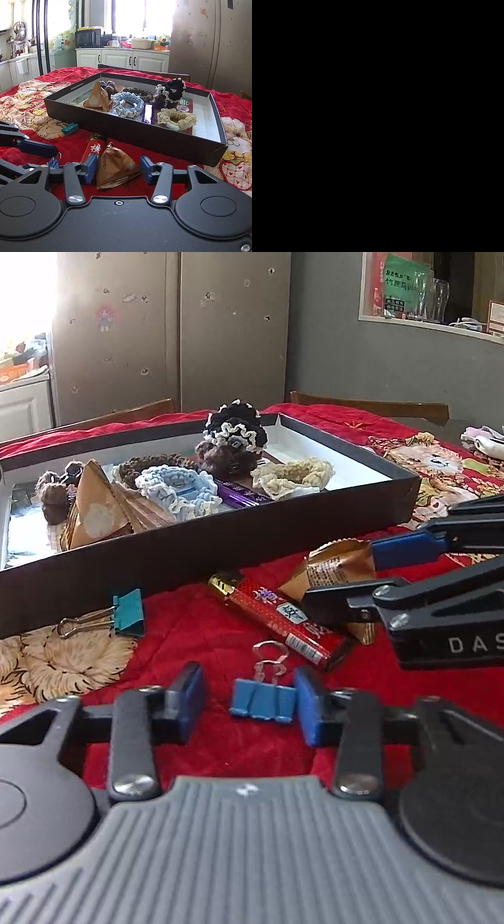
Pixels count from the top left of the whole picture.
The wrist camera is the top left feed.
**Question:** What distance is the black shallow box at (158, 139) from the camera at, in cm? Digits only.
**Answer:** 19

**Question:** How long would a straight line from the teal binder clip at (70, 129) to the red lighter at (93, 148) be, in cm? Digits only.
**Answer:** 7

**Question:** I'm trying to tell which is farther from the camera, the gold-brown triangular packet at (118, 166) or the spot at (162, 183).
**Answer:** gold-brown triangular packet at (118, 166)

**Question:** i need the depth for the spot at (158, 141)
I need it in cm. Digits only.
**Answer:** 19

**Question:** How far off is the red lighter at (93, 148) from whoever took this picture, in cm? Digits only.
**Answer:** 19

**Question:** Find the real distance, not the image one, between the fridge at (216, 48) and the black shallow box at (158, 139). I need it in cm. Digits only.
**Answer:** 126

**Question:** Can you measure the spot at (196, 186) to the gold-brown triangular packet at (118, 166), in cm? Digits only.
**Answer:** 9

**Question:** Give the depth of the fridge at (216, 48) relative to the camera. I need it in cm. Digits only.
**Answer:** 93

